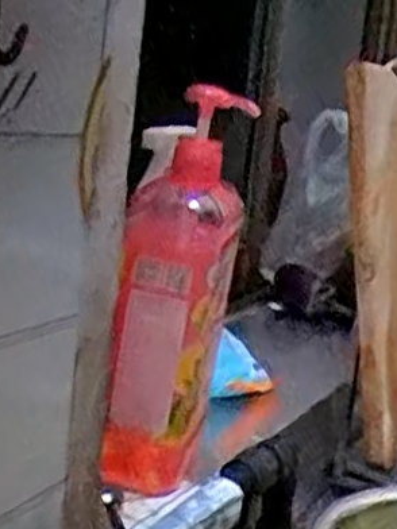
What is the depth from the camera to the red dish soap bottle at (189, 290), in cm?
63.2
